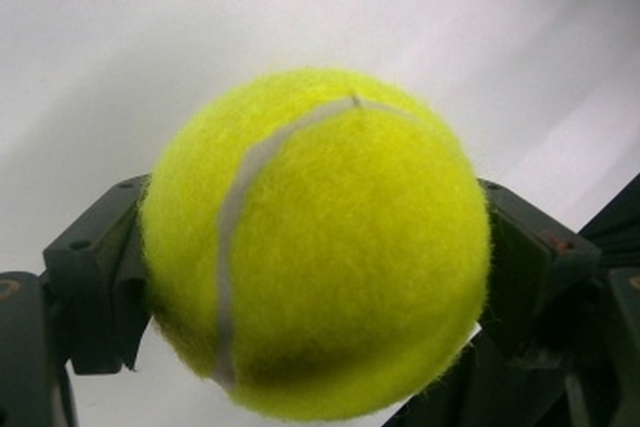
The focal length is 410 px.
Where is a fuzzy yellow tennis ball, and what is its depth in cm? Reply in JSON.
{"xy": [312, 209], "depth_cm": 5.1}
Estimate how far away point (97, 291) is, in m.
0.069
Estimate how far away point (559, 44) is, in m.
0.179
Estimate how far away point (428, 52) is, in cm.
16.3
